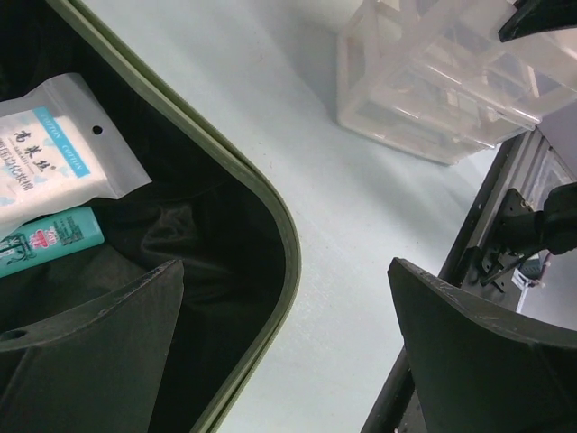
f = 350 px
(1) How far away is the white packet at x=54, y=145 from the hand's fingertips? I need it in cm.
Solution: About 22.8 centimetres.
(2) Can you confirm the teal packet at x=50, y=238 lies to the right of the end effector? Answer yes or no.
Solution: No.
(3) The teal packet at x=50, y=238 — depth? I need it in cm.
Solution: About 28.2 centimetres.
